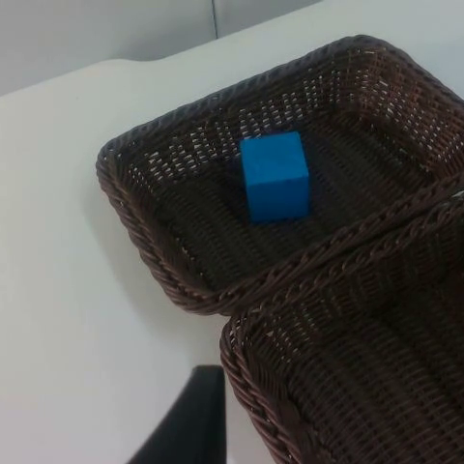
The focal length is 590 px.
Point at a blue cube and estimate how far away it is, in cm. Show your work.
Position in the image: (275, 176)
Edge pixels: (270, 135), (282, 218)
Apparent size = sqrt((282 - 270)**2 + (218 - 135)**2) = 84 px
True size ~ 6.9 cm
Depth = focal length * true size / apparent size = 590 * 6.9 / 84 = 48.5 cm
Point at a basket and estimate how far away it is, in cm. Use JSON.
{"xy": [394, 144], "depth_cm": 54.5}
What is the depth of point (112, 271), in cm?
50.2
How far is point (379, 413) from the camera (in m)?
0.118
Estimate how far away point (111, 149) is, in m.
0.490
